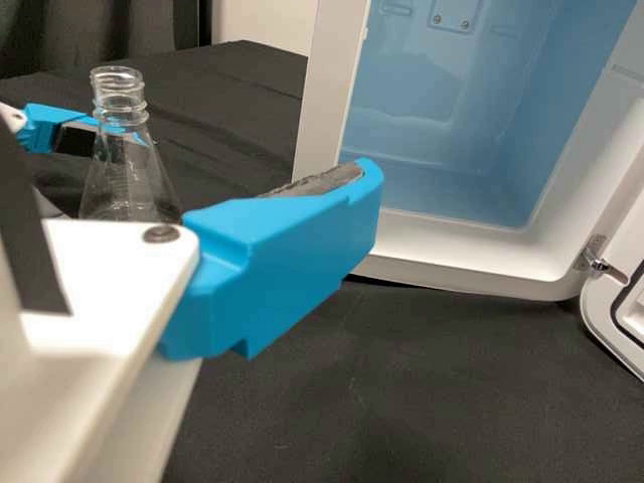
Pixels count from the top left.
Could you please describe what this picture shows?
A gripper with bright blue fingers is near a clear glass flask on a black cloth, with an open white mini fridge with a blue interior to the right.
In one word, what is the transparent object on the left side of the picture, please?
Flask
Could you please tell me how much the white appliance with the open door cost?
I'm sorry, but I can't tell its price from the photo.
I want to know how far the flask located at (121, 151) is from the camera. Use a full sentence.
The camera sees the flask located at (121, 151) at a depth of 26.1 centimetres.
